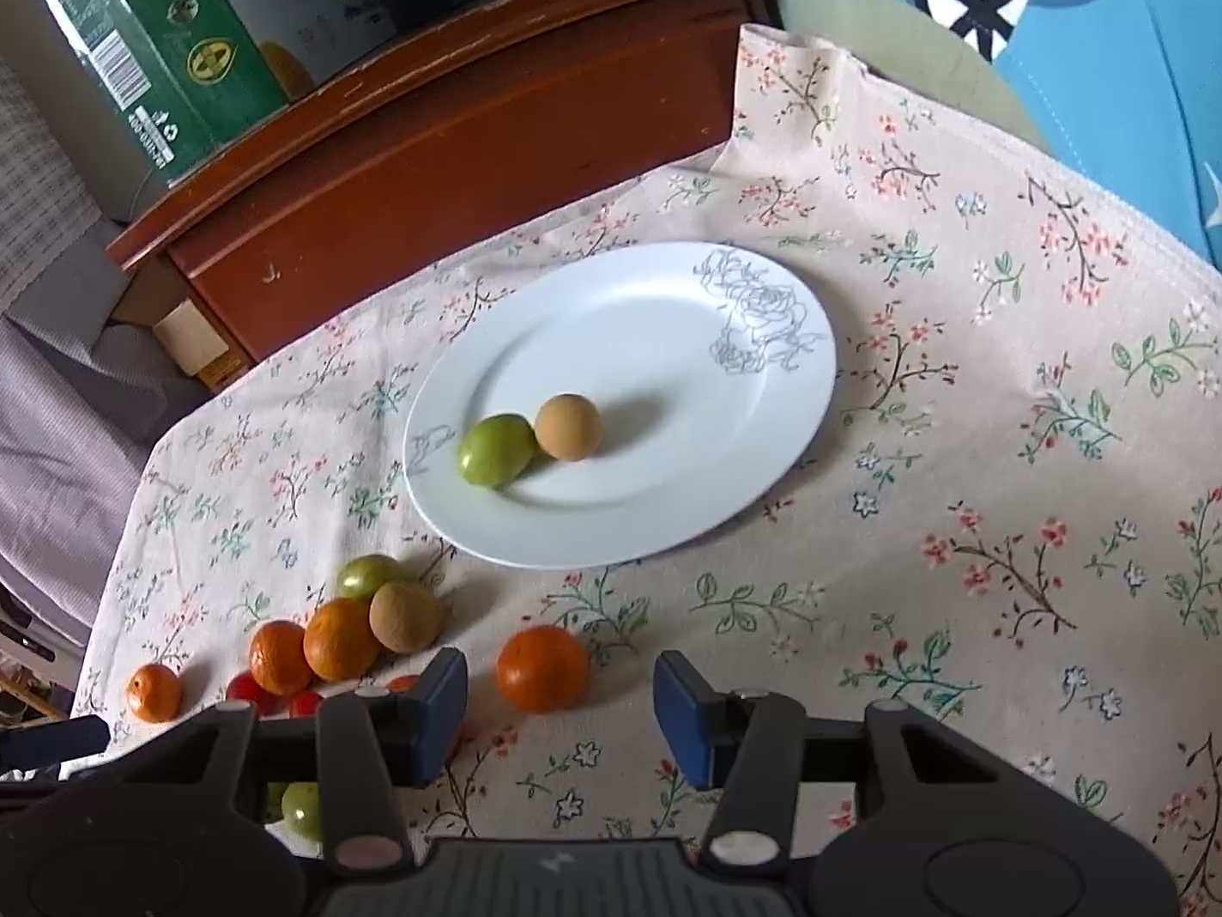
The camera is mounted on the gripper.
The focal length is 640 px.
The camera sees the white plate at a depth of 29cm.
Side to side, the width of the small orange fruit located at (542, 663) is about 3cm.
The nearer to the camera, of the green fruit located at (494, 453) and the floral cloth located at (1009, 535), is the floral cloth.
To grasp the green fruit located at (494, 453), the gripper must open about 4cm.
